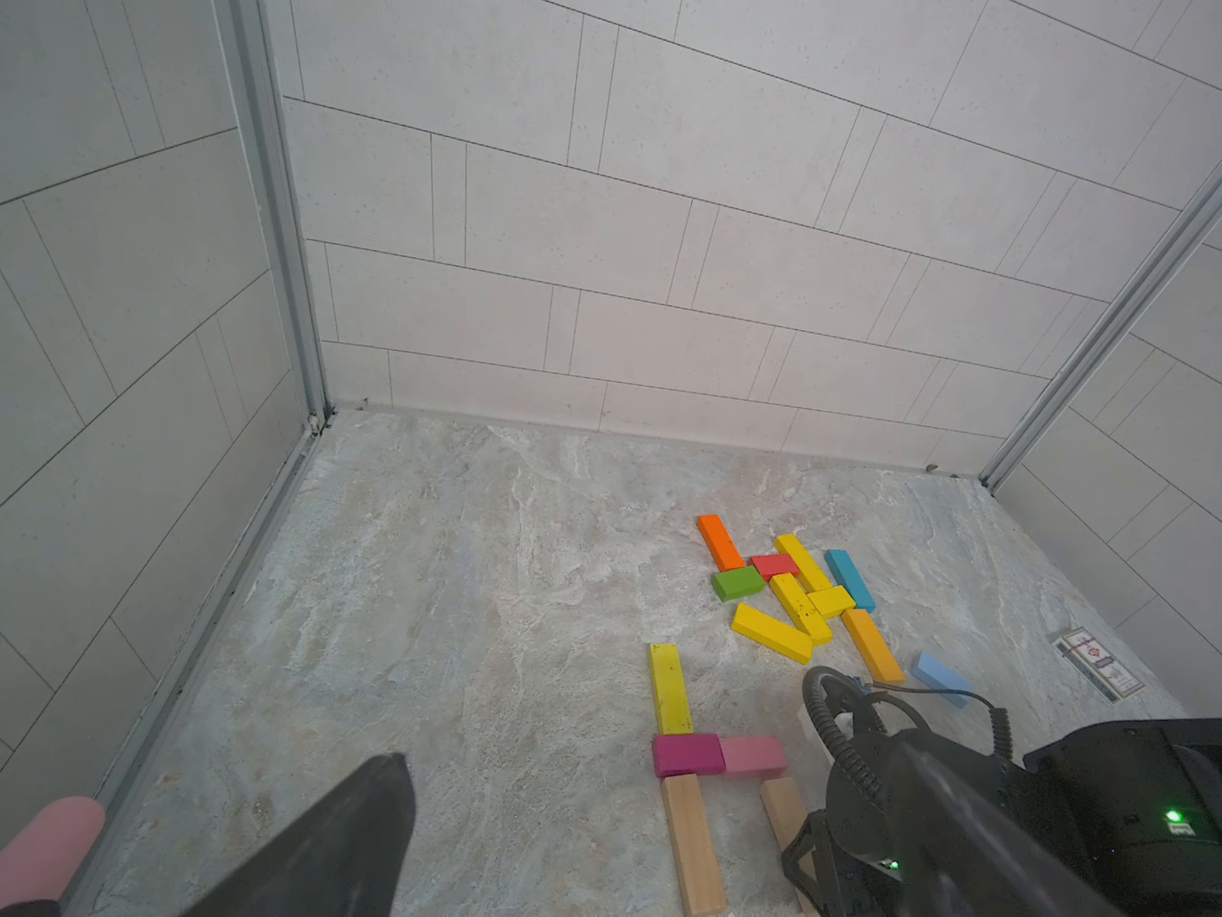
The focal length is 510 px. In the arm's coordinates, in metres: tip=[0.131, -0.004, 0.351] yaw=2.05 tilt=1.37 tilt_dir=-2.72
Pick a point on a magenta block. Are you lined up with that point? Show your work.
Magenta block: at (680, 753)
Where the gripper would land, going straight down: below the image
Offset right in the image ≈ 0.105 m
Offset up in the image ≈ 0.162 m
Image right, in the arm's axes = (cos(yaw), sin(yaw)) = (cos(2.05), sin(2.05)) = (-0.461, 0.887)
Image up, in the arm's axes = (-sin(yaw), cos(yaw)) = (-0.887, -0.461)
Move = offset right × image right + offset up × image up = 0.105 × (-0.461, 0.887) + 0.162 × (-0.887, -0.461) = (-0.192, 0.018) m
Goal = tip + move = (0.131, -0.004) + (-0.192, 0.018) = (-0.061, 0.014) m
Length of the move = √((-0.192)² + 0.018²) = 0.193 m
Lined up (within 0.02 m)? 0.193 ≥ 0.02, so no
